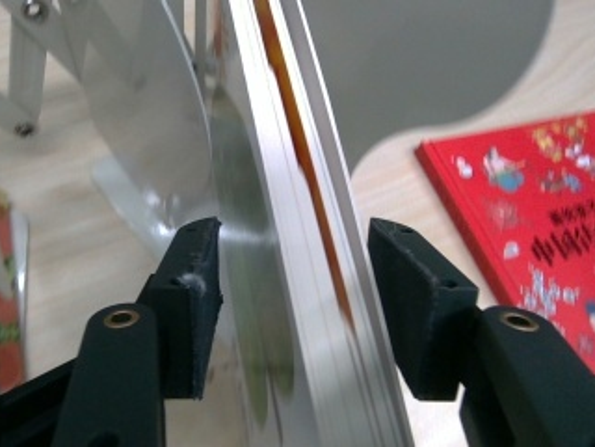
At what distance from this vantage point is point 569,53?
38.6cm

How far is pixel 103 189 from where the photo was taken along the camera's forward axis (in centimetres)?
21.4

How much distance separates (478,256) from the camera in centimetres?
25.1

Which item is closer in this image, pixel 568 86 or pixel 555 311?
pixel 555 311

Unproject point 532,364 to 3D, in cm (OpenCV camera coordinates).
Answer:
(3.3, 2.0, 6.0)

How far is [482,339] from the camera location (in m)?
0.070

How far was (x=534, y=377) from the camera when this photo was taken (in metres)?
0.057

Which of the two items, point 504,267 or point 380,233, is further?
point 504,267

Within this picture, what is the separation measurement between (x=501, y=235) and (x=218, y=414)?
192 millimetres

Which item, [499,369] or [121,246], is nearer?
[499,369]

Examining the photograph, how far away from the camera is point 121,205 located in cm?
21.3

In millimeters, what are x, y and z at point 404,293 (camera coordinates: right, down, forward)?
(21, 14, 83)

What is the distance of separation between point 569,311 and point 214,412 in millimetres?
204

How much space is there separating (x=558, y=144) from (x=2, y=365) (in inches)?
14.27

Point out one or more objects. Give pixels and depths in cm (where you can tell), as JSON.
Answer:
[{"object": "thin book", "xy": [302, 231]}, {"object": "red book", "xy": [571, 231], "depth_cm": 27.1}]

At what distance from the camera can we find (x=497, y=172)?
279mm

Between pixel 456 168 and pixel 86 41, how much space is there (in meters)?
0.225

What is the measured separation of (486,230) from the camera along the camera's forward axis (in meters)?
0.255
